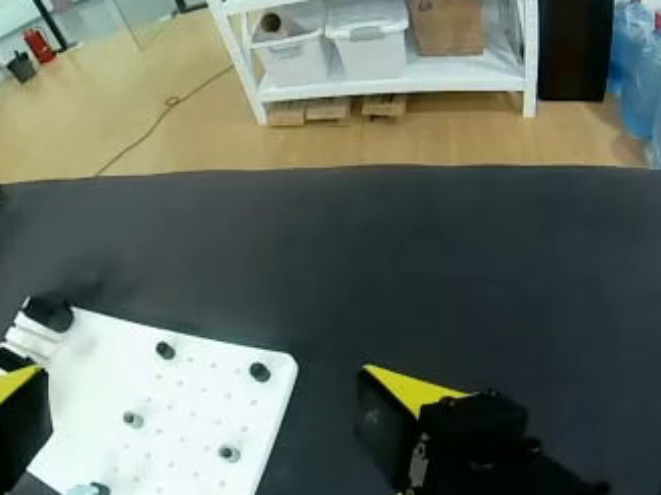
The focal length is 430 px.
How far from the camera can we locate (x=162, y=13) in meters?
3.05

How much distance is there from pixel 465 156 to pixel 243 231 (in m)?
1.26

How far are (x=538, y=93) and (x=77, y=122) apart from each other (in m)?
2.55

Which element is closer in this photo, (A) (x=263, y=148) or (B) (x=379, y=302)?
(B) (x=379, y=302)

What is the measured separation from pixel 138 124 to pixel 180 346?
6.849 feet

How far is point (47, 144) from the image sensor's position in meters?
2.17

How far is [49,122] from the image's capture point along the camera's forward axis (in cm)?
236.6

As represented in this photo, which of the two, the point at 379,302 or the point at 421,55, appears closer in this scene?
the point at 379,302

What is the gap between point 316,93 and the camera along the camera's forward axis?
5.360ft

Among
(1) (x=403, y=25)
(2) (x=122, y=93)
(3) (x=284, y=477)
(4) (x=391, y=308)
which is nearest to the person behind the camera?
(3) (x=284, y=477)

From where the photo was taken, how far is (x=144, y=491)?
23.7cm

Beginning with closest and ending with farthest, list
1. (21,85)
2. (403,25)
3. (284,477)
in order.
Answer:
1. (284,477)
2. (403,25)
3. (21,85)

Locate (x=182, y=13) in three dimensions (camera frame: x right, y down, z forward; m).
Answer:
(-1.158, -2.011, 3.091)

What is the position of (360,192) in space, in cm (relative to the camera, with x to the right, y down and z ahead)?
(2.8, -4.8, 38.2)

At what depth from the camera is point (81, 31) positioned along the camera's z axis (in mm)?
3210

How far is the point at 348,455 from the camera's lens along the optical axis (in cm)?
24.5

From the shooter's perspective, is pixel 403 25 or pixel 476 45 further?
pixel 476 45

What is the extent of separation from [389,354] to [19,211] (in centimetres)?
53.0

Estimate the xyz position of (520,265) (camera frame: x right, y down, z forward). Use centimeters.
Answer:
(14.7, 1.5, 30.5)

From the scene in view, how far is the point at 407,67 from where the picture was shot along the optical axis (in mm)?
1570

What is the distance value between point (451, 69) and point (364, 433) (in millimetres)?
1666

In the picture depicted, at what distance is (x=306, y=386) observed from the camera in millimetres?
279

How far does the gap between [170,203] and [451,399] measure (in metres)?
0.40
